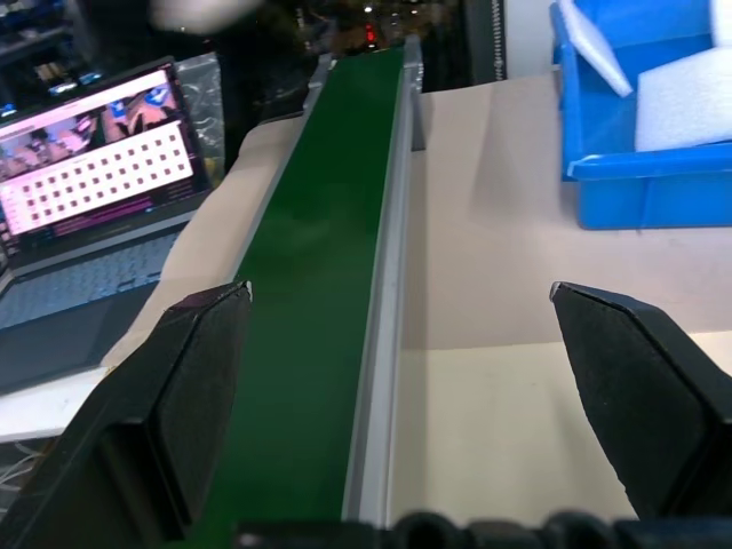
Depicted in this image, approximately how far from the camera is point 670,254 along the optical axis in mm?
262

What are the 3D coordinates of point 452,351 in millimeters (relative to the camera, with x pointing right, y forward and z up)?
(49, 249, -43)

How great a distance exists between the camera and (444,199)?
358 millimetres

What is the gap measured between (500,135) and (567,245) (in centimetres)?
16.0

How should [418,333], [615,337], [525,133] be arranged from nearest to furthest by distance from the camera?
[615,337] < [418,333] < [525,133]

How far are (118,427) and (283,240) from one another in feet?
0.661

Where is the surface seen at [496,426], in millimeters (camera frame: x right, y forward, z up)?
(62, 211, -71)

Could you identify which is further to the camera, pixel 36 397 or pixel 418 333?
pixel 36 397

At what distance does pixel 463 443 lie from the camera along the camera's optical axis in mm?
209

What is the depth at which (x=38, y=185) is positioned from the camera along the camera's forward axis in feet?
1.941

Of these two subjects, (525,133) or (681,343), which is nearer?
(681,343)

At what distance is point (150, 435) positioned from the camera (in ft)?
0.194

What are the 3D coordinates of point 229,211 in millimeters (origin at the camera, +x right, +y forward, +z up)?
(-127, 426, 60)

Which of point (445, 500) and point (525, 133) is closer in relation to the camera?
point (445, 500)

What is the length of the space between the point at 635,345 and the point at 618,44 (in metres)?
0.515

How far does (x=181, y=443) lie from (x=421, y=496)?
6.22 inches

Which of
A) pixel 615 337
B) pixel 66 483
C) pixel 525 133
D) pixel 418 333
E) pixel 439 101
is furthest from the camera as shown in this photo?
pixel 439 101

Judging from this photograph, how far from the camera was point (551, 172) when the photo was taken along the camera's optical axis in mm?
349

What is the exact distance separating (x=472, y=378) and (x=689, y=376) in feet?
0.570

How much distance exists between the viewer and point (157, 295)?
0.356 metres

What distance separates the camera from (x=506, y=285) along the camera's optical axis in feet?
0.905

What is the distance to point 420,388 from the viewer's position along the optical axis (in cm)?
23.8

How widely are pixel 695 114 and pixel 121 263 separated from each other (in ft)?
1.924
